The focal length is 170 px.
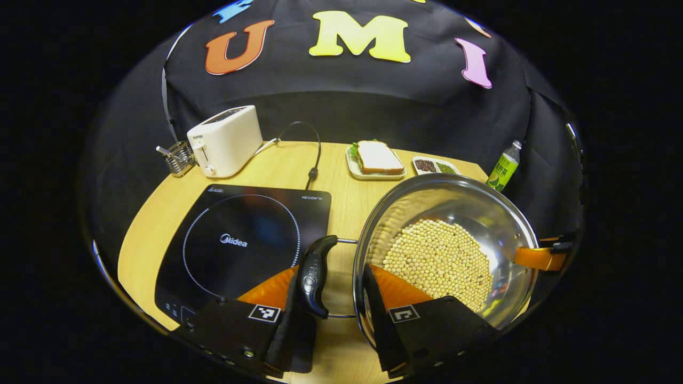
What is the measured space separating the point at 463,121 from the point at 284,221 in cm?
71.4

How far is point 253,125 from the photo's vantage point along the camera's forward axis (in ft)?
1.34

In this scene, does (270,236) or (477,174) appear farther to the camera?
(477,174)

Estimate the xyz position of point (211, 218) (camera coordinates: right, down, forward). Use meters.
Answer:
(-0.207, 0.044, 0.212)

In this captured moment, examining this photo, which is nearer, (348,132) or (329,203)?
(329,203)

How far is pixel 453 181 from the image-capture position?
0.18 meters

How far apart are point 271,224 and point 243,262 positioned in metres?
0.07

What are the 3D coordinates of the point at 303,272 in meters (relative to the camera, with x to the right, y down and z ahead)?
(-0.025, 0.061, 0.103)

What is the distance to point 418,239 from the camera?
18.7cm

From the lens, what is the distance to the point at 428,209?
20.1 centimetres

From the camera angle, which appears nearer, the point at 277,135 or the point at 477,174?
the point at 477,174

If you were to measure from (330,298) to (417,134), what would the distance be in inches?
24.48

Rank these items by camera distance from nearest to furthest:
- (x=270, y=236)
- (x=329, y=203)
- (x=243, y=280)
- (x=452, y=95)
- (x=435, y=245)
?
(x=243, y=280), (x=435, y=245), (x=270, y=236), (x=329, y=203), (x=452, y=95)

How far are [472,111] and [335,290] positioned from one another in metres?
0.77

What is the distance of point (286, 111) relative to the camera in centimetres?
50.2

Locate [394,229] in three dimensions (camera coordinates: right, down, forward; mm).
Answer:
(61, 45, 184)

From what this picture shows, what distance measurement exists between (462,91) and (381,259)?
0.68 m

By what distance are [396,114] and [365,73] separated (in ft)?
0.63

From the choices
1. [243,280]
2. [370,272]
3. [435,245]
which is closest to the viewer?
[370,272]

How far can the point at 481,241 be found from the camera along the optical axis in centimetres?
17.9

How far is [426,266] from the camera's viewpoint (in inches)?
6.37

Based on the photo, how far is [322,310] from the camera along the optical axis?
0.281ft

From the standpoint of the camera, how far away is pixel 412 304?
0.07 meters
